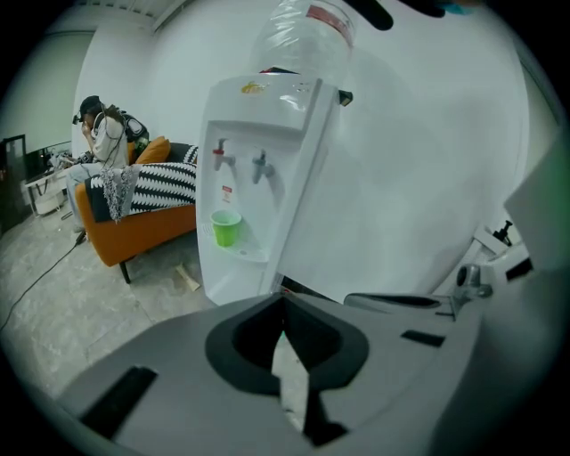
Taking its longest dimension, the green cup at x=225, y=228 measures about 0.097 metres.
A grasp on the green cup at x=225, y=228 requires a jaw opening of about 0.058 metres.
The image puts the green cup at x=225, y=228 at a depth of 0.290 metres.
